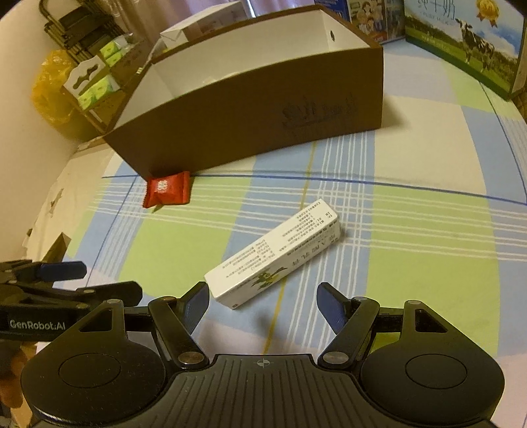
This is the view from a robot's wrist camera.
**Question:** What's the actual width across the red candy packet at x=168, y=193? A rough figure will do.
**Answer:** 4 centimetres

**Question:** between the red candy packet at x=168, y=193 and the brown cardboard box at x=250, y=119 which is further from camera
**Answer:** the red candy packet

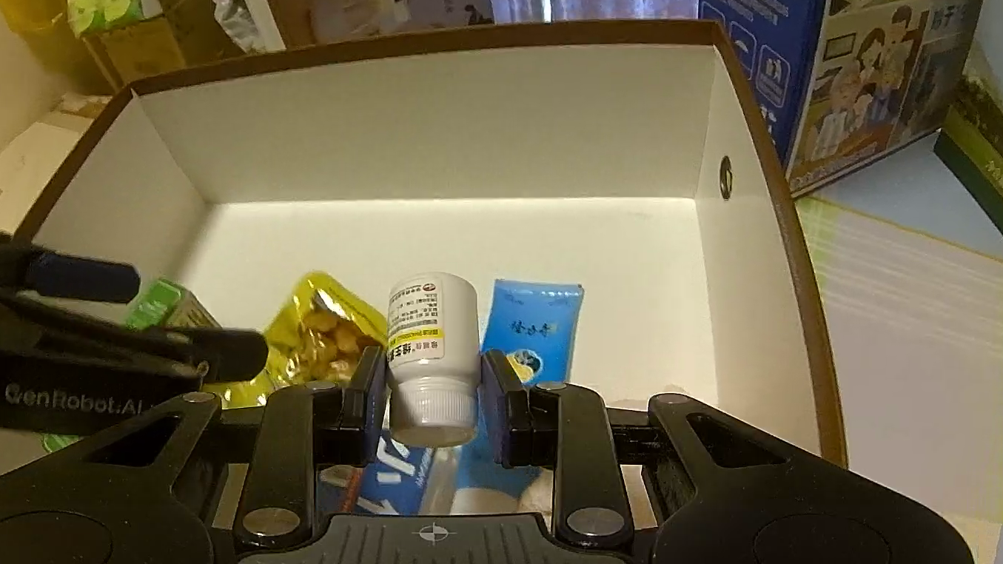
**Question:** between the pouch at x=322, y=332 and the white pill bottle at x=431, y=346 which is further from camera
**Answer:** the pouch

